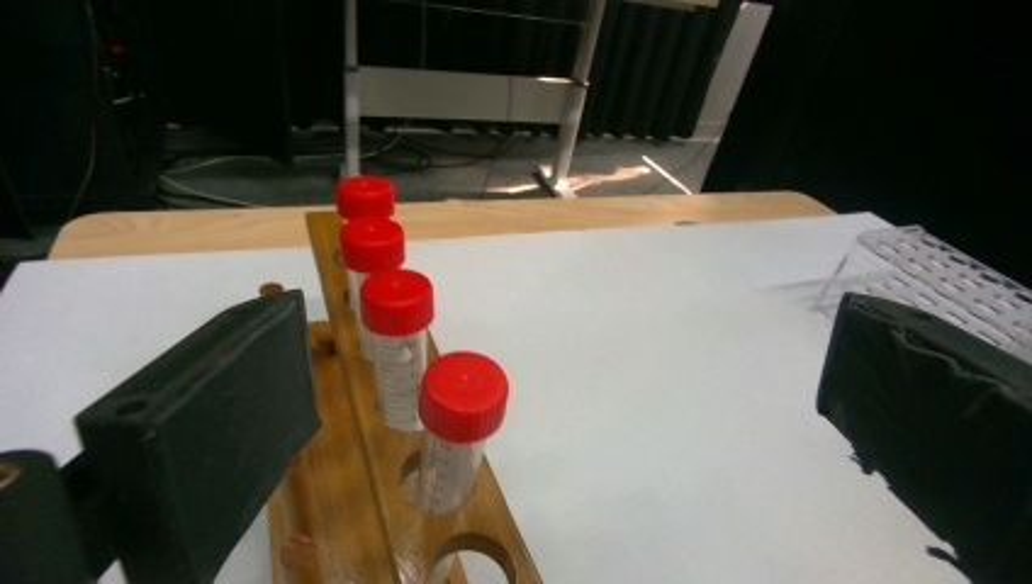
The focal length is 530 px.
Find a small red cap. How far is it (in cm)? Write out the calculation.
Pixel: (363, 191)
Edges: (337, 198), (393, 198)
Size in pixels = 393 - 337 = 56 px
True size: about 2.0 cm
Depth = focal length * true size / size in pixels = 530 * 2.0 / 56 = 18.9 cm
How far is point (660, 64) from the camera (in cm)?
232.5
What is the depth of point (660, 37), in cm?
225.3
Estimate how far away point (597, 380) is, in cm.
32.3
